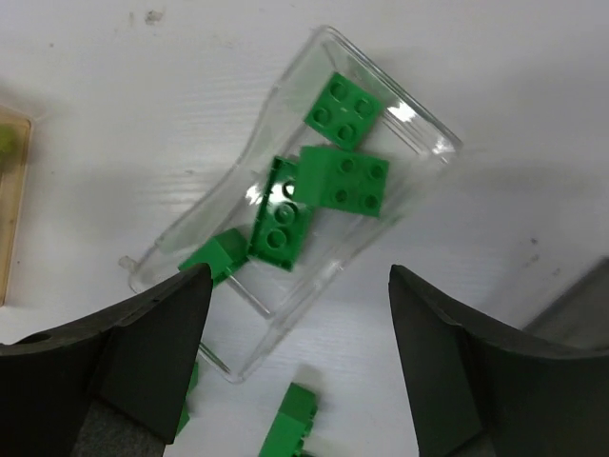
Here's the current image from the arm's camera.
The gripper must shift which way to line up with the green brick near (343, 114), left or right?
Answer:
right
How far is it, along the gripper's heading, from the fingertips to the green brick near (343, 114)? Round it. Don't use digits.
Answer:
four inches
